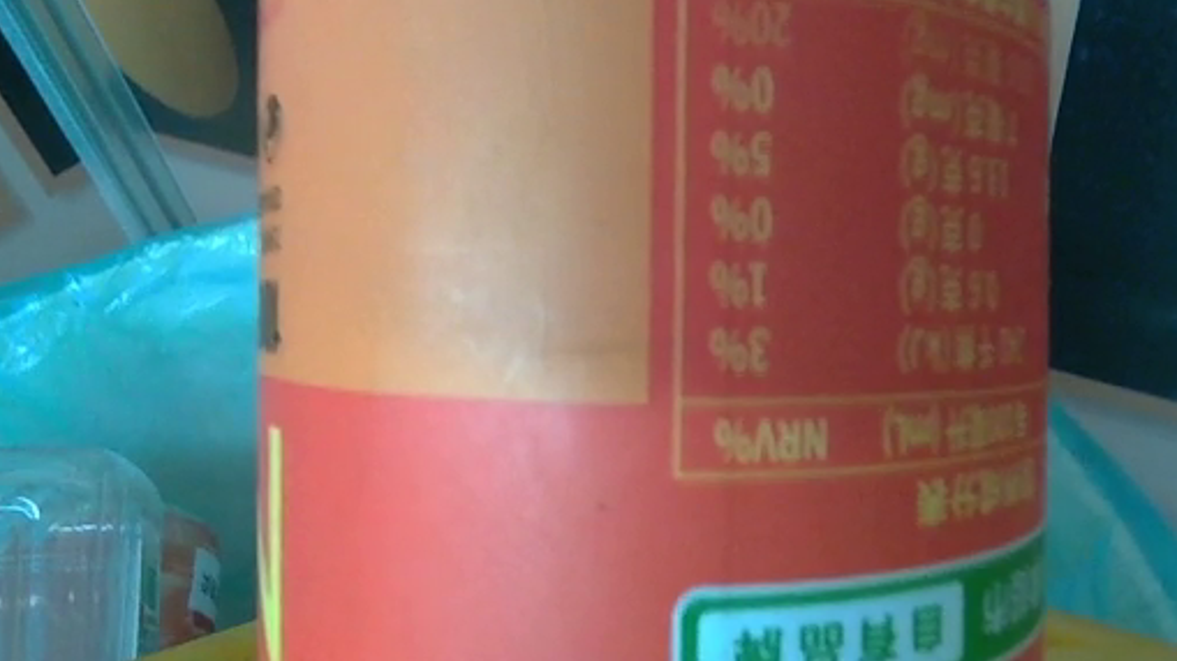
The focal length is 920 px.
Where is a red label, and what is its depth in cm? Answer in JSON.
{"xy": [655, 278], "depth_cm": 5.1}
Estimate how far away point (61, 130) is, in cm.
65.5
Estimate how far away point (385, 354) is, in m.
0.054
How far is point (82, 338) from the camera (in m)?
0.211
